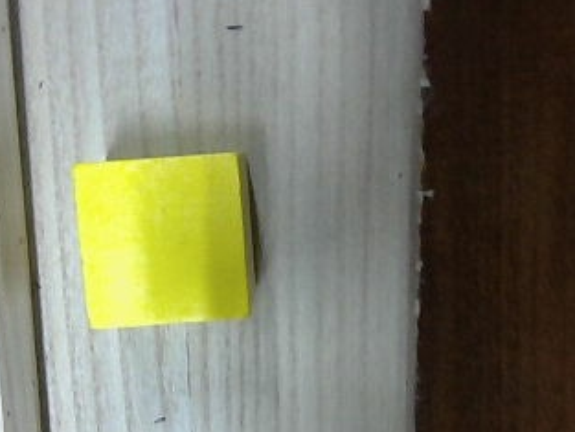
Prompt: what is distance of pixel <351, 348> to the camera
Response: 30.6 cm

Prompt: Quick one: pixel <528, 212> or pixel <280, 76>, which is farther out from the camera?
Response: Pixel <280, 76>

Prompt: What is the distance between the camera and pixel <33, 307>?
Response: 30.1 cm

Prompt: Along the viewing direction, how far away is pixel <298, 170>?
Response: 30.0 cm

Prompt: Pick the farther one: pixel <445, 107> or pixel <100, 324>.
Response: Pixel <100, 324>

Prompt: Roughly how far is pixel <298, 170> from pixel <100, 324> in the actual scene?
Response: 9.0 cm

